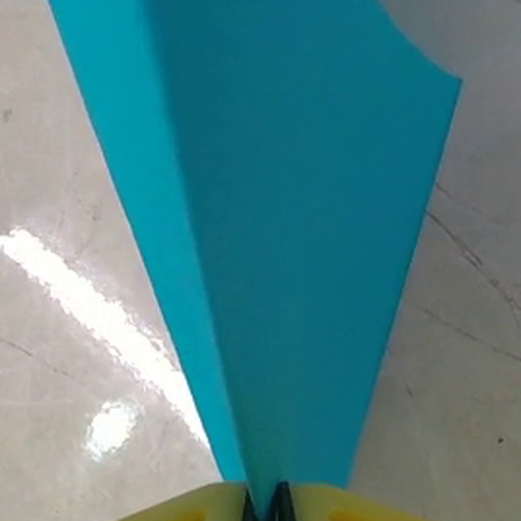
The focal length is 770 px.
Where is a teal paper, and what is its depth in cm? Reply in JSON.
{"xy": [271, 123], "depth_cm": 10.8}
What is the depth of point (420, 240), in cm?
11.8
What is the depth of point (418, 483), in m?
0.119
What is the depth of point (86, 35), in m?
0.127
